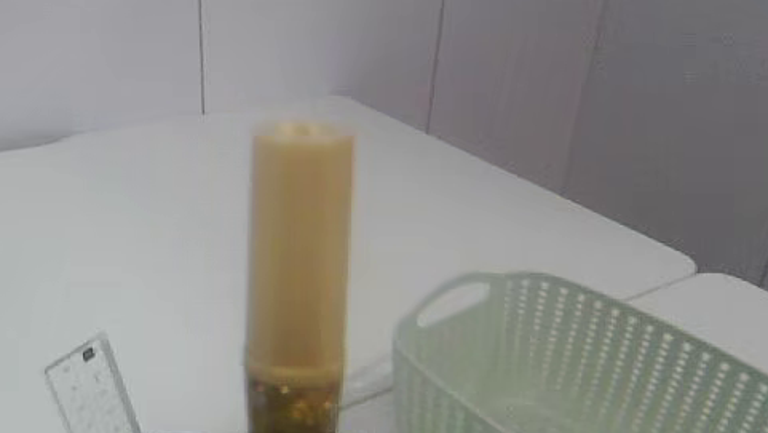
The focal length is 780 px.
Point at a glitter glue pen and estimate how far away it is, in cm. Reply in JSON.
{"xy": [300, 158], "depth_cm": 9.3}
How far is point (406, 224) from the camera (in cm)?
77.7
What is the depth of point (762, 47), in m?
1.077
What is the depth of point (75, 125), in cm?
97.1
